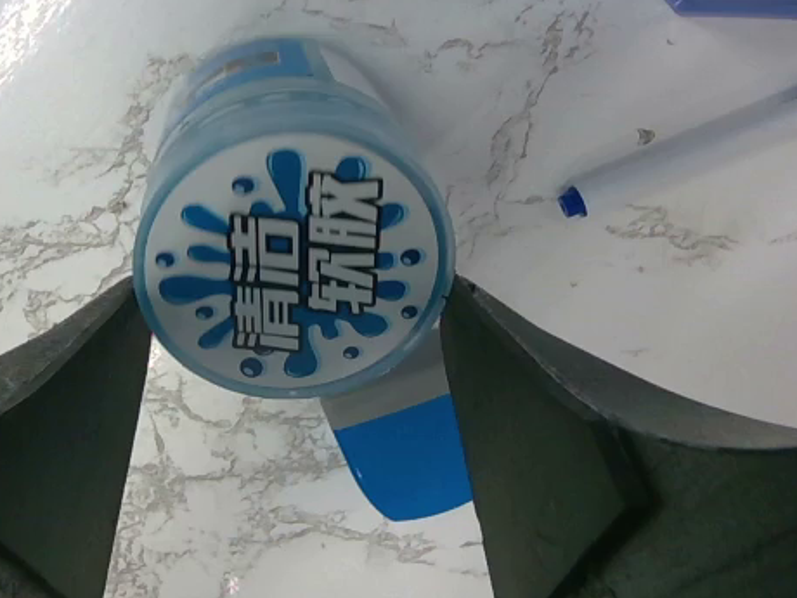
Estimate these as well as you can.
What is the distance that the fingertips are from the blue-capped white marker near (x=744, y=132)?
~14.5 cm.
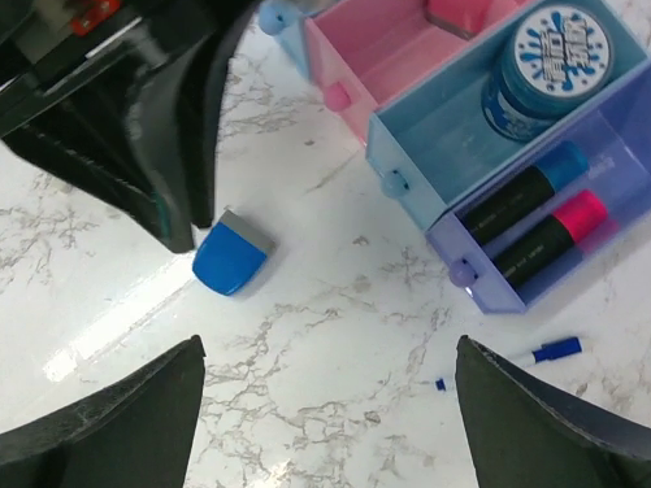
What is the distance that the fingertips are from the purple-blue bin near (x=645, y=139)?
~32.9 cm.
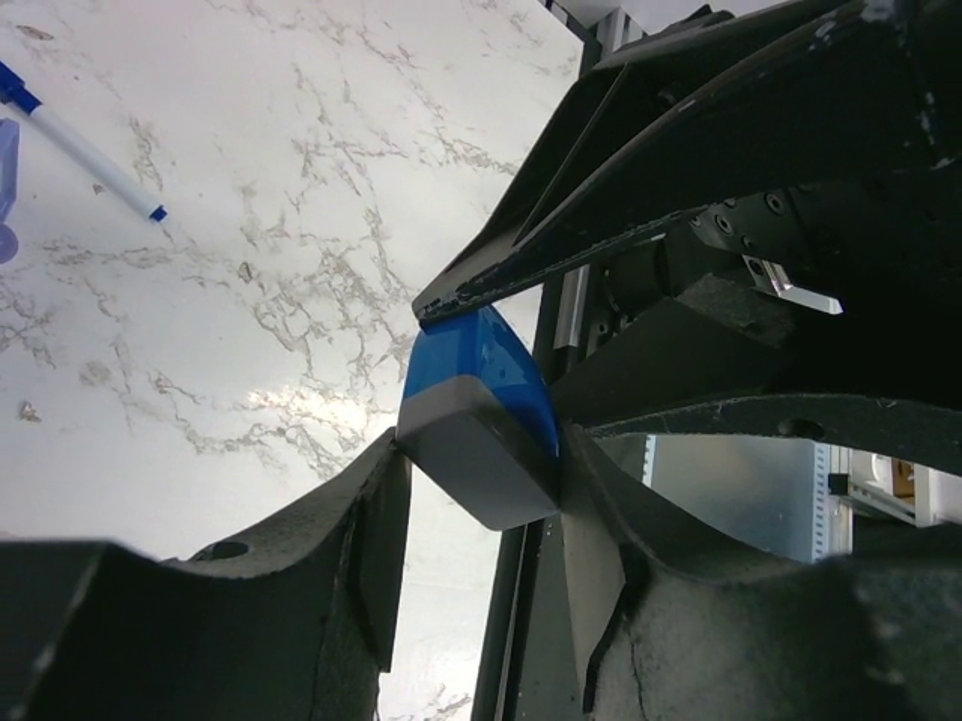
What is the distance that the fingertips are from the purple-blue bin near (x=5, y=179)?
~26.8 cm.
